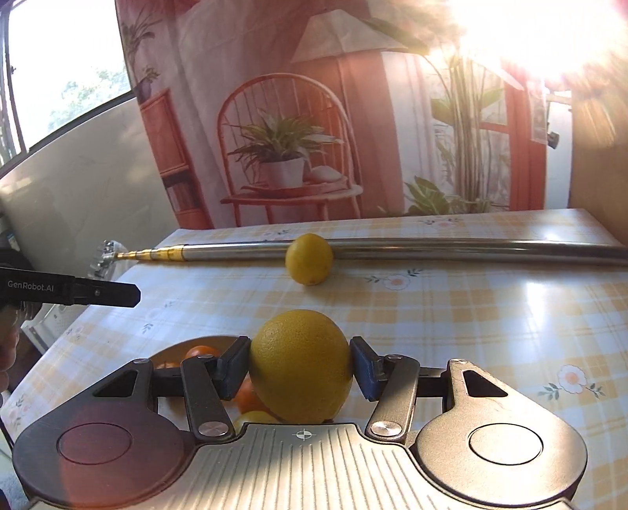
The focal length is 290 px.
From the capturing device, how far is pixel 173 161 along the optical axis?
914 mm

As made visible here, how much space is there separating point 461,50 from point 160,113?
0.92 m

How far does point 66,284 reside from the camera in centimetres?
14.5

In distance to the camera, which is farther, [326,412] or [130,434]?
[326,412]

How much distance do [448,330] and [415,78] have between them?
58.2cm

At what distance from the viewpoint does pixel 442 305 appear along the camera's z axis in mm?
269

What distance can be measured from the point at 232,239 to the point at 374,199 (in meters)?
0.41

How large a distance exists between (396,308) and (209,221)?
86.8 centimetres

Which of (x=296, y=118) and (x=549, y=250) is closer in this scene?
(x=549, y=250)

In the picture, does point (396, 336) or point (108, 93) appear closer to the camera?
point (396, 336)

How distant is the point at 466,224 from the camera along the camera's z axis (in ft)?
1.31

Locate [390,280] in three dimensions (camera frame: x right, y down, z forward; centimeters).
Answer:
(10.3, 0.8, 32.5)

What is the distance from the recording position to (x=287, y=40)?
56.1cm

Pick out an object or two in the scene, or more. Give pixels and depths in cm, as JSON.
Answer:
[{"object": "bowl", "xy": [169, 353], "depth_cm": 26.0}, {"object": "telescopic metal pole", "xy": [451, 247], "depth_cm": 31.3}, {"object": "yellow lemon", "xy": [301, 365], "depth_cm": 11.1}]

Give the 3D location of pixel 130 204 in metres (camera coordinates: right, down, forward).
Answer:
(-0.783, -0.323, 1.164)

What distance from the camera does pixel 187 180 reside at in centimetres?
93.9

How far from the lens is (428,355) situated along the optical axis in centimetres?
22.5

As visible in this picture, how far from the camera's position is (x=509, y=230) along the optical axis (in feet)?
1.16
